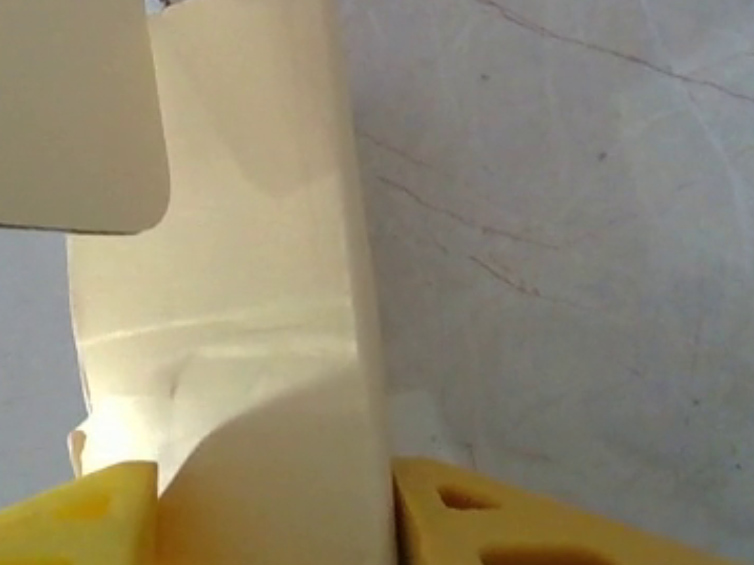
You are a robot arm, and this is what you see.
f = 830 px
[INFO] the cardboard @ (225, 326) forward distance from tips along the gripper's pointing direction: 0.006 m
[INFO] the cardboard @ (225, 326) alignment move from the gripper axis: 0.005 m left and 0.021 m up
